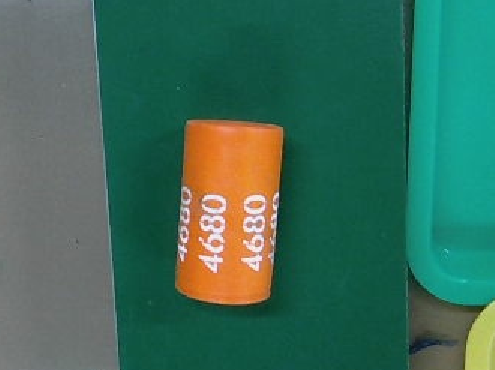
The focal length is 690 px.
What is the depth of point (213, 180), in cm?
32.1
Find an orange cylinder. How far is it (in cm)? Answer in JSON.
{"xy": [233, 158], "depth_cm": 31.8}
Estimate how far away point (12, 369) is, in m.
0.436
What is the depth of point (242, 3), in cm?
33.2
